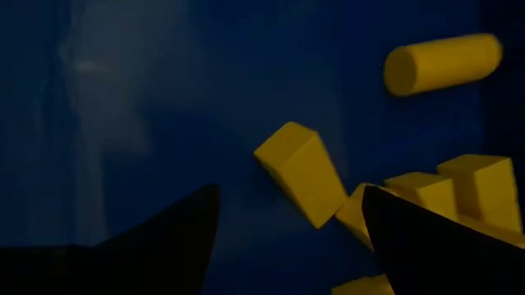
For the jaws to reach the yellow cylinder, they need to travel 3.4 inches right, 1.9 inches up and 2.6 inches forward.
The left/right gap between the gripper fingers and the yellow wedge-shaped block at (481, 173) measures 4.6 inches right.
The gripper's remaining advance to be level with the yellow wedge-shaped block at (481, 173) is 1.8 inches.
